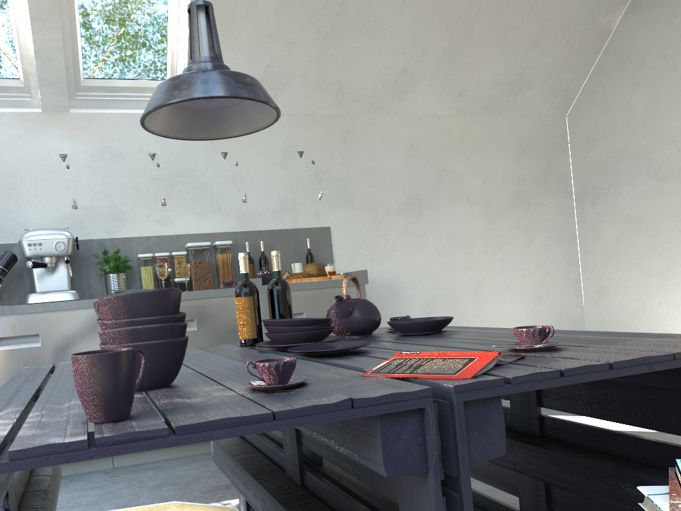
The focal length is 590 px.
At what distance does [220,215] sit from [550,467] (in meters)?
3.12

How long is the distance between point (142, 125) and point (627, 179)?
14.7 feet

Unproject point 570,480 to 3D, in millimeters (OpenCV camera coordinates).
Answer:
(633, 628, 1696)

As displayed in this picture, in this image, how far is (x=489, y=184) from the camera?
17.5 ft

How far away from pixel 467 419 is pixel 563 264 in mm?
4891

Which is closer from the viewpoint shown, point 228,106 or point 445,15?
point 228,106

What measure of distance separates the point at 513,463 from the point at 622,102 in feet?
13.7

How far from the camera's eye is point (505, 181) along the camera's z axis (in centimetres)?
541

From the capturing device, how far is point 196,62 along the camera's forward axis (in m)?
1.78

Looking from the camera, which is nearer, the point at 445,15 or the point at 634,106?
the point at 445,15

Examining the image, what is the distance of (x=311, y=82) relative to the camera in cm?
454

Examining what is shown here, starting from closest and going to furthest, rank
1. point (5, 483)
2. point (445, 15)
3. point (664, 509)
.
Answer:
point (5, 483), point (664, 509), point (445, 15)

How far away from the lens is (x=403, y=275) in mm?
4920

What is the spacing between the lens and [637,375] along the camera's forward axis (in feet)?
4.91

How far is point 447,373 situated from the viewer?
3.63 ft

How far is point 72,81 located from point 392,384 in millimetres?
3733

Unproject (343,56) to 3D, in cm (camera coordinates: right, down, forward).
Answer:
(3, -144, 450)

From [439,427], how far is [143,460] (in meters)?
3.01

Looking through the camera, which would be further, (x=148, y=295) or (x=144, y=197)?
(x=144, y=197)

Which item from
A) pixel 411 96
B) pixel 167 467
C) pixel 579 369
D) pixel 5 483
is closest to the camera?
pixel 5 483

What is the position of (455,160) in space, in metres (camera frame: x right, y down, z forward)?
(0.96, -0.78, 5.22)

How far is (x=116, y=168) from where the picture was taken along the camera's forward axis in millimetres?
4078

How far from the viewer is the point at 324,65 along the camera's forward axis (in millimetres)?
4489
